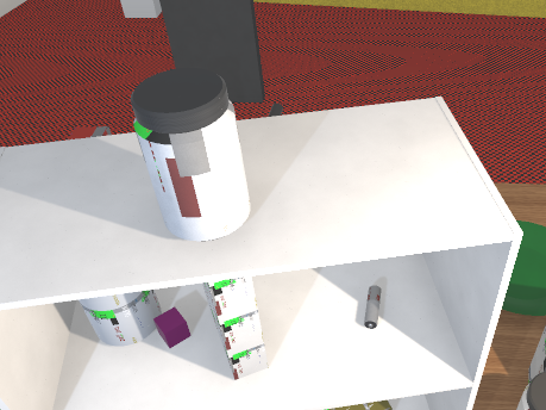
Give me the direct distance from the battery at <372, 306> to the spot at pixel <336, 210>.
Around 7.8 inches.

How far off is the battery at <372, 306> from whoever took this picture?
Around 23.2 inches.

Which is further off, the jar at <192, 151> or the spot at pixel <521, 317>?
The spot at pixel <521, 317>.

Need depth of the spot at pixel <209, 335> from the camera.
Around 23.7 inches.

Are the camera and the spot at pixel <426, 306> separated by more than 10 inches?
Yep.

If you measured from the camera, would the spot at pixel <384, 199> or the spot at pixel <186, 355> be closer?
The spot at pixel <384, 199>.

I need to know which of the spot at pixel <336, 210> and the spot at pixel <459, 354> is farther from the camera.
The spot at pixel <459, 354>.

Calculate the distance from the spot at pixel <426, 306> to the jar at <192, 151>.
Around 14.0 inches.

